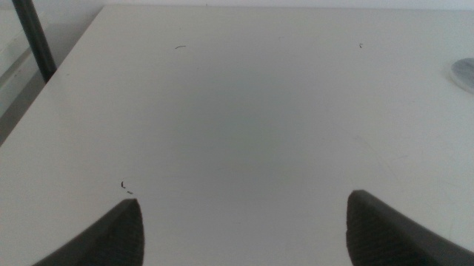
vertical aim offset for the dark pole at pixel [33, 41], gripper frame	up 3 cm
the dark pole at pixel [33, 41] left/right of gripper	left
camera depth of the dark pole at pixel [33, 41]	38 cm
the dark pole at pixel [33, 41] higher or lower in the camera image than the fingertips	higher
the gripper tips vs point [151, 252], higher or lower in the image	higher
